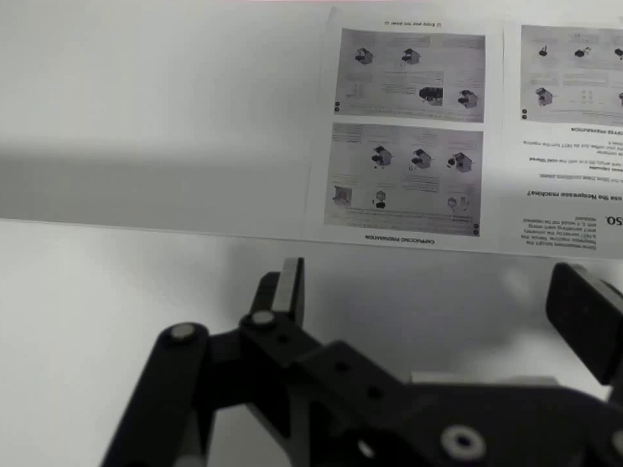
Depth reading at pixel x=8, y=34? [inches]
22.9 in
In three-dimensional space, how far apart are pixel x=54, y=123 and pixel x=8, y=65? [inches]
4.2 in
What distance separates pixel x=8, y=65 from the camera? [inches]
22.5 in
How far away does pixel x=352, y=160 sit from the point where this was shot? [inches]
19.8 in
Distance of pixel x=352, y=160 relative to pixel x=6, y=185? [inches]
16.2 in
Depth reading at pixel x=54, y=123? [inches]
21.6 in
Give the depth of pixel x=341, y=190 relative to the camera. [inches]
19.6 in
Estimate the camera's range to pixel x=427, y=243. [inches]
18.9 in
